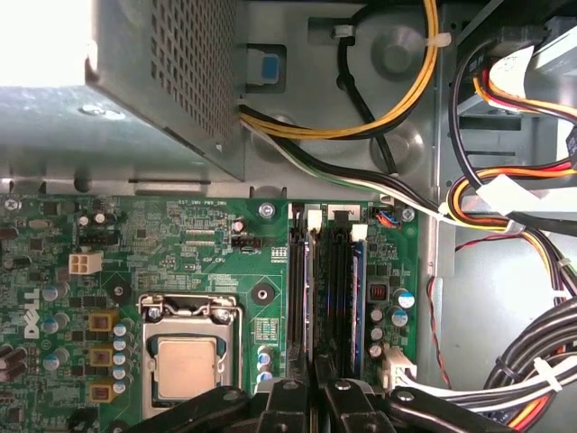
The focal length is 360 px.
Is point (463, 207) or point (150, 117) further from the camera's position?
point (463, 207)

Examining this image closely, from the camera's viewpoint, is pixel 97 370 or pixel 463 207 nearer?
pixel 463 207

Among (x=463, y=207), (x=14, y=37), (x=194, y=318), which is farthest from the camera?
(x=194, y=318)

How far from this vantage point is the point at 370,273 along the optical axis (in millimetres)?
184

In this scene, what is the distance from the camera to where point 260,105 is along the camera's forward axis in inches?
7.61

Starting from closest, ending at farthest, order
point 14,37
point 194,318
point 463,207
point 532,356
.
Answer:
1. point 14,37
2. point 532,356
3. point 463,207
4. point 194,318

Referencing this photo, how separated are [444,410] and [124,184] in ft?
0.570

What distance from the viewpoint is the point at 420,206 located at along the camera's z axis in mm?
175

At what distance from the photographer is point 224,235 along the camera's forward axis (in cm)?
18.6

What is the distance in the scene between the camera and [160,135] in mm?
74

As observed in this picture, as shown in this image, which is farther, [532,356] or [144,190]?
[144,190]

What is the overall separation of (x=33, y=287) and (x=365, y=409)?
0.181 m

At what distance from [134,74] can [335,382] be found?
10.4 cm

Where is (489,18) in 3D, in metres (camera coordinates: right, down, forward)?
(0.090, -0.090, 0.157)

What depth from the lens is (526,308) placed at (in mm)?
202

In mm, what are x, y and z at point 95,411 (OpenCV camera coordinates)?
(-102, 101, 187)

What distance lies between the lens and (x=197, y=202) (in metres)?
0.186

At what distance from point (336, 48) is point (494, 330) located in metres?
0.182

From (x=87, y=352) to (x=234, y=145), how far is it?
134 millimetres

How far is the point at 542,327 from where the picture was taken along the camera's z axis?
0.136m

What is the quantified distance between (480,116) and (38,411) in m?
0.281

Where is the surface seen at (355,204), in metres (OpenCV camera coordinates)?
(0.034, -0.009, 0.181)

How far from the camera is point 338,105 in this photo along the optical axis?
19.3 centimetres
